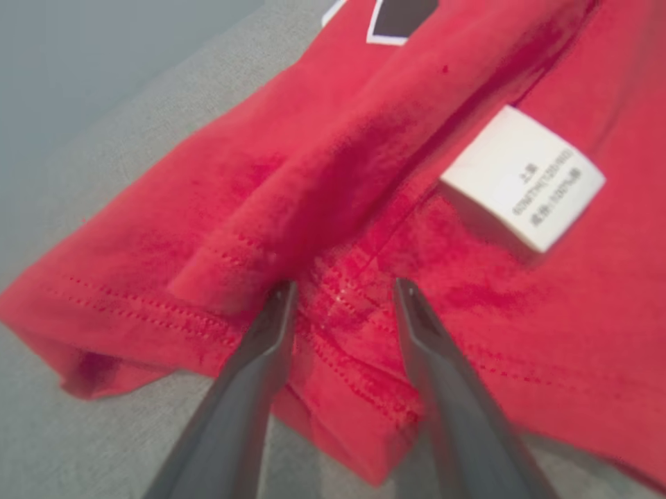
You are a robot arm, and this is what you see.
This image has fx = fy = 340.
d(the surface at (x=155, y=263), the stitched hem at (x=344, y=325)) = 61 millimetres.
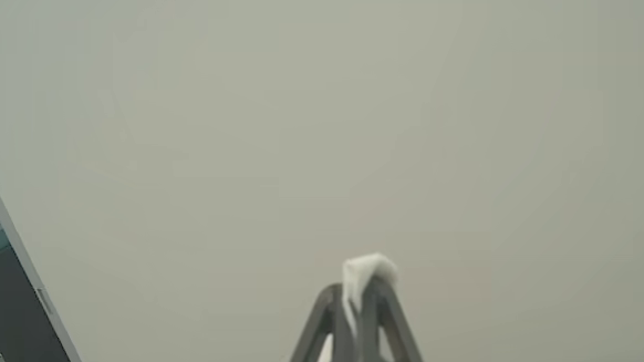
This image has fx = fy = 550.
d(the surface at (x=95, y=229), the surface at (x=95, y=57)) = 206 millimetres.
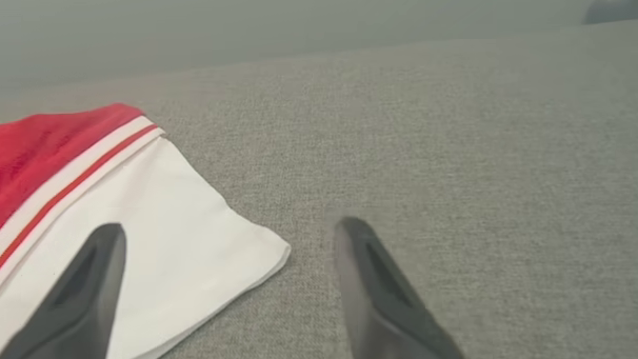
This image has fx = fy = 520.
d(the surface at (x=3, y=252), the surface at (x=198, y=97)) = 151 millimetres.
